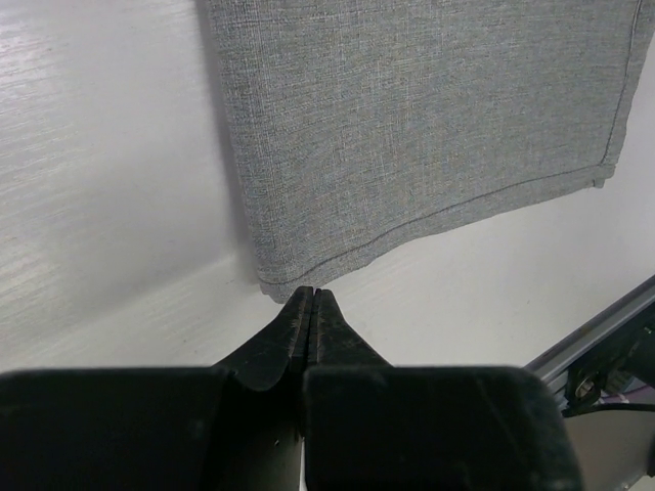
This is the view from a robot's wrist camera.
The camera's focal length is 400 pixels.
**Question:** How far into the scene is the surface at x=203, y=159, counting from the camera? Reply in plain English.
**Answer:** Somewhere near 150 millimetres.

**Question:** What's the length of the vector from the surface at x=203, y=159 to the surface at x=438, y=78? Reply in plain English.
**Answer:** Looks like 112 millimetres.

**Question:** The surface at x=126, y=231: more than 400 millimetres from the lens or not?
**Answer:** no

